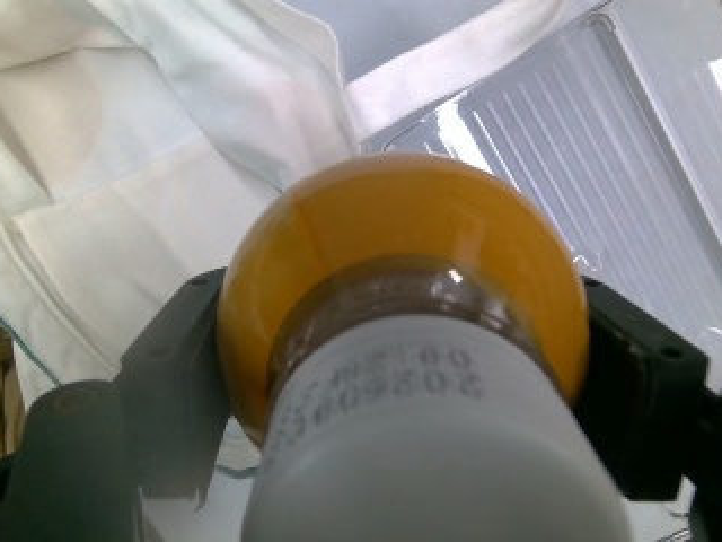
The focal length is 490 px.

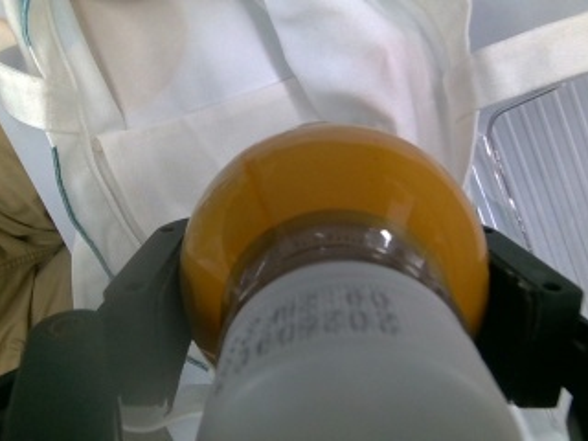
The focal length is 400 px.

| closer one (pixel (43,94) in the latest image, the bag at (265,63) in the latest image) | Pixel (43,94) in the latest image. |
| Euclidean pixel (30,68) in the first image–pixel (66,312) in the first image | 15.1 cm. |
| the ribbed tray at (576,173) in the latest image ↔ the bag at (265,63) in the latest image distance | 21.1 cm. |
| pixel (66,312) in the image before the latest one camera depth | 26.7 cm. |
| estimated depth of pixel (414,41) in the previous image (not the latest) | 28.1 cm. |
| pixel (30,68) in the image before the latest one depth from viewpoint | 28.7 cm. |
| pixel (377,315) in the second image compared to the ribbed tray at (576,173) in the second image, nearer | Pixel (377,315) in the second image. |
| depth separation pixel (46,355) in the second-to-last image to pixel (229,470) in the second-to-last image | 10.3 cm. |
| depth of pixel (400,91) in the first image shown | 20.1 cm. |
